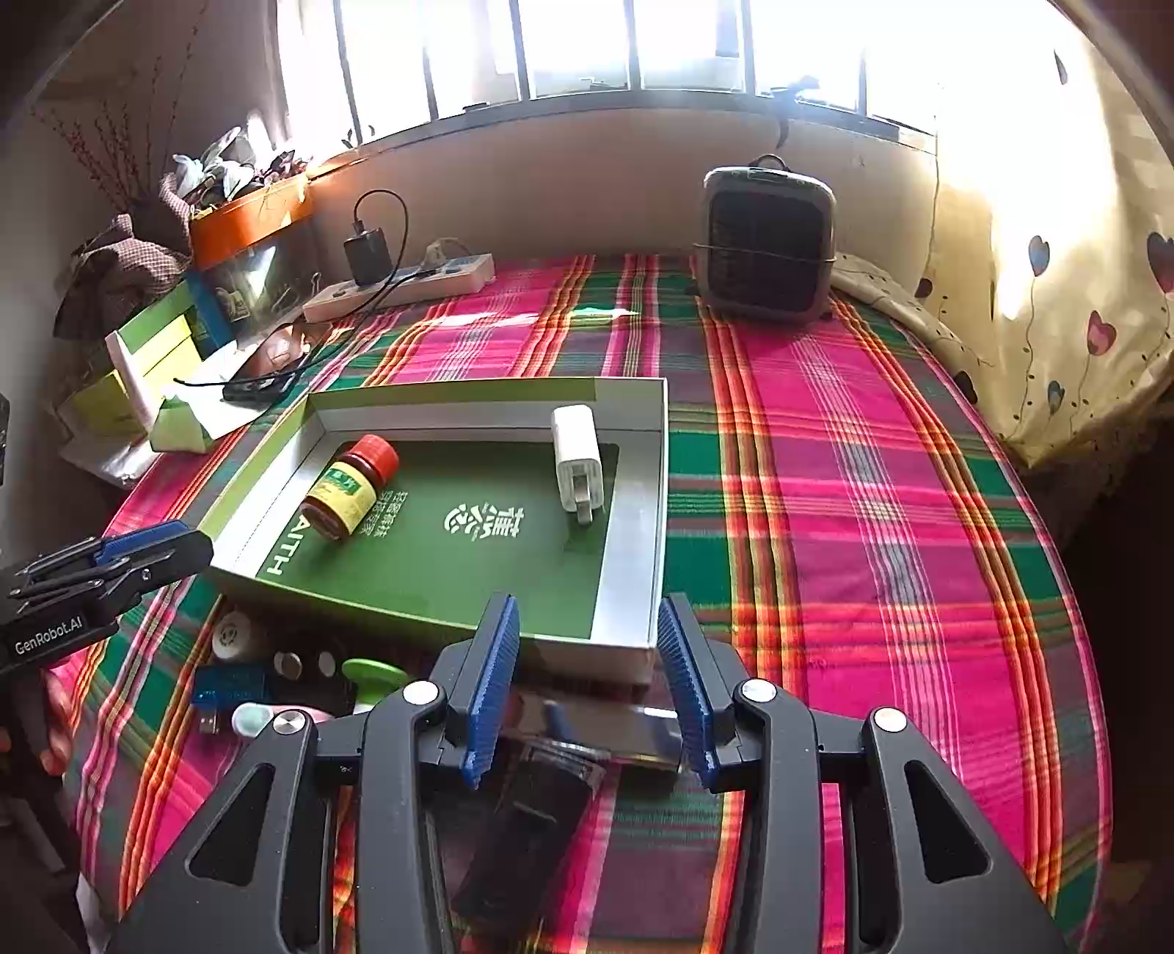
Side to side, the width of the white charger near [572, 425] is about 1.9 cm.
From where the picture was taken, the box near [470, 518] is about 22.0 cm away.
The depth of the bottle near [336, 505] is 20.1 cm.
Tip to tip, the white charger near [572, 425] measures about 5.7 cm.
